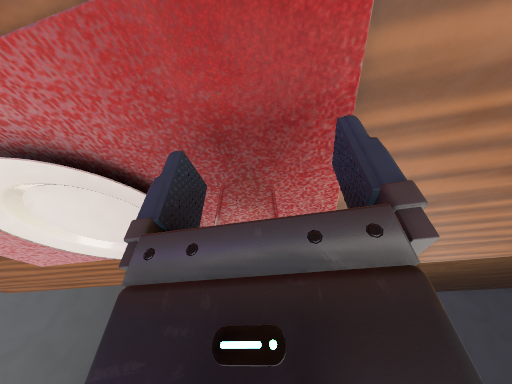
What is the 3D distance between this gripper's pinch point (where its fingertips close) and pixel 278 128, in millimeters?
47

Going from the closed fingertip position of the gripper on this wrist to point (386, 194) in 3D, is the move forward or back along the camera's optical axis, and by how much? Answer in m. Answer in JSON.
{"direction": "back", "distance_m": 0.058}

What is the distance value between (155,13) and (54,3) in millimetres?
58

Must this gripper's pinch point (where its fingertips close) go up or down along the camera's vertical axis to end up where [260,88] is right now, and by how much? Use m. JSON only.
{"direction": "up", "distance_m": 0.050}

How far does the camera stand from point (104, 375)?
0.051 meters

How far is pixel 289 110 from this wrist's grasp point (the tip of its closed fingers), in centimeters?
5.0

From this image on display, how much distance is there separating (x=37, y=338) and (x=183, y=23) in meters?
3.739

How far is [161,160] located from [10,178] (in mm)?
144

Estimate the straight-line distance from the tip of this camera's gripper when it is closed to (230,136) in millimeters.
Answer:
52

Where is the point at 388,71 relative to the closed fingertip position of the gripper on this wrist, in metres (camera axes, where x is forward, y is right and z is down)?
(0.006, 0.090, -0.062)

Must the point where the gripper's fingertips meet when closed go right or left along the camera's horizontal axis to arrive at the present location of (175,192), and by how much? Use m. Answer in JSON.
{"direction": "left", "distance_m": 0.049}

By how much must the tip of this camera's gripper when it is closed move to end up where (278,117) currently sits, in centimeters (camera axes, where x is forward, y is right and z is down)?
(2.4, 1.5, -3.6)

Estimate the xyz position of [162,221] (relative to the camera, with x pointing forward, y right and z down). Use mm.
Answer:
(94, -46, 15)

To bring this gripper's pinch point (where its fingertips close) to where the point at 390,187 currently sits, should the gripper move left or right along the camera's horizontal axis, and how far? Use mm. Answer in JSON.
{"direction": "right", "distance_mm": 47}

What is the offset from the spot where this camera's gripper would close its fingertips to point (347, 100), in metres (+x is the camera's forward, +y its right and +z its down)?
(0.014, 0.065, -0.045)

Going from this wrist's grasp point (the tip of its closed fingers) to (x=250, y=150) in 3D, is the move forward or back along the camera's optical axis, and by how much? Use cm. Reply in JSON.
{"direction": "forward", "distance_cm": 5.1}

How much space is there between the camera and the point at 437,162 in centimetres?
20.6

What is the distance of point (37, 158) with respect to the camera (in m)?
0.185

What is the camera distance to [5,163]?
6.54 inches

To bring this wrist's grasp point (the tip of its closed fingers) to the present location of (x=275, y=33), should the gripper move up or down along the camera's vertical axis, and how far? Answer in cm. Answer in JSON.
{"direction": "up", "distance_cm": 6.9}
